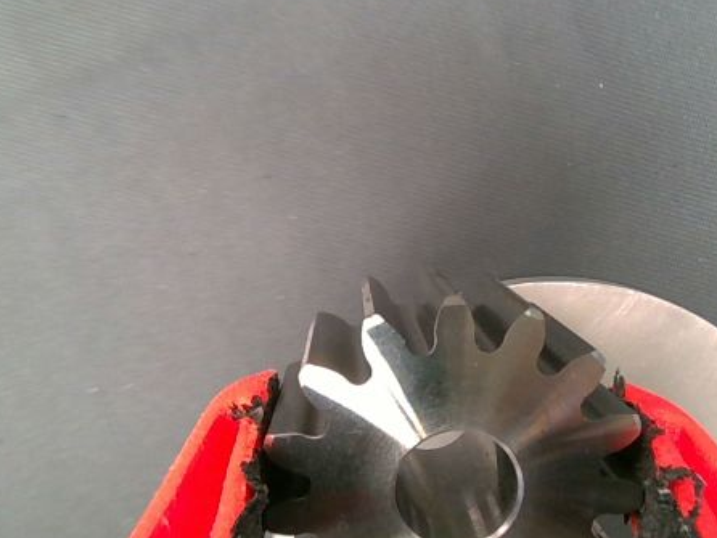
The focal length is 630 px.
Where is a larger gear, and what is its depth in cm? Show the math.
Pixel: (450, 458)
Endpoints: (269, 455), (605, 455)
Size in pixels = 605 - 269 = 336 px
Real size ≈ 4.1 cm
Distance from the camera = focal length · real size / size in pixels = 630 · 4.1 / 336 = 7.7 cm
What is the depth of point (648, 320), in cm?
14.0
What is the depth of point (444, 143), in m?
0.152
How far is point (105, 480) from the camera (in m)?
0.160
